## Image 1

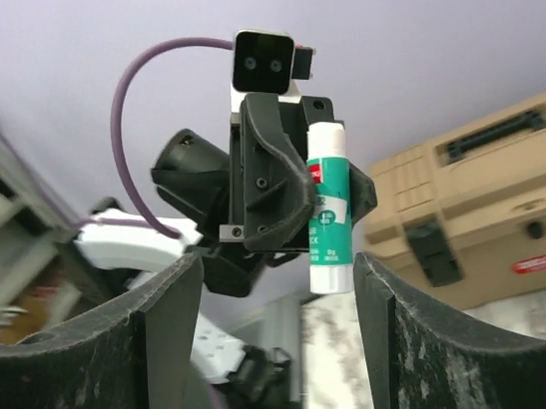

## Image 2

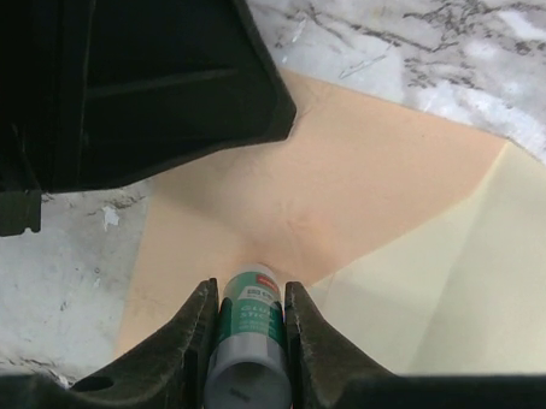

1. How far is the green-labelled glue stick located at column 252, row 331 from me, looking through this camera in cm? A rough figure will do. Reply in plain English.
About 11 centimeters.
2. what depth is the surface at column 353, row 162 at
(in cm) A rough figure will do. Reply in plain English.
The depth is 17 centimeters.
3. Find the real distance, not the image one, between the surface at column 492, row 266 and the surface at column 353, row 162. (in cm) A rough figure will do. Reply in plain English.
Around 6 centimeters.
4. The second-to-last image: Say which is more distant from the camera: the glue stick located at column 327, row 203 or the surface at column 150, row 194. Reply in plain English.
The farther one is the surface at column 150, row 194.
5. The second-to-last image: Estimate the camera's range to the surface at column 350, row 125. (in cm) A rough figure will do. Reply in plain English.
The surface at column 350, row 125 sits about 73 centimeters away.
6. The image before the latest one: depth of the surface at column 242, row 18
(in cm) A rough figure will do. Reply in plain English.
That's 66 centimeters.
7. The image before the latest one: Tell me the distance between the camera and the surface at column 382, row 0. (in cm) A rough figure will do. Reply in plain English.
It's 63 centimeters away.
